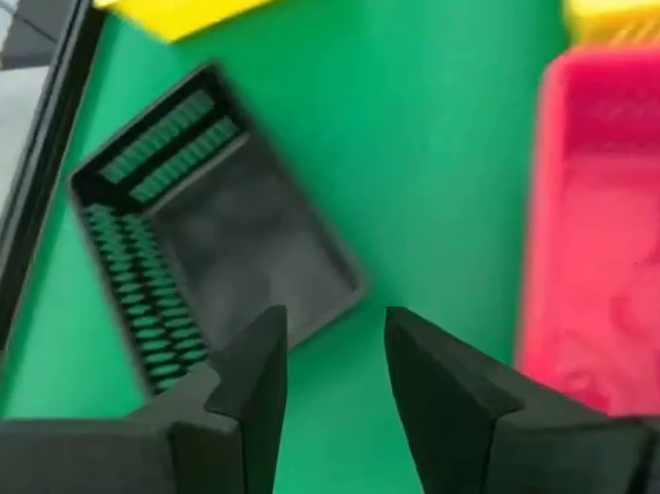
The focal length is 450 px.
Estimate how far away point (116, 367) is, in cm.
28.7
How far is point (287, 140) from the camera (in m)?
0.28
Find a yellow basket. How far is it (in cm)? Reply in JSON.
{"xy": [174, 17], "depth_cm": 30.8}
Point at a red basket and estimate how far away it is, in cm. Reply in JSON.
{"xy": [631, 334], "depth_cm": 19.5}
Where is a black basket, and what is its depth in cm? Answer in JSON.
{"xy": [217, 247], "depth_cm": 27.8}
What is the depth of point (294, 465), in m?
0.23
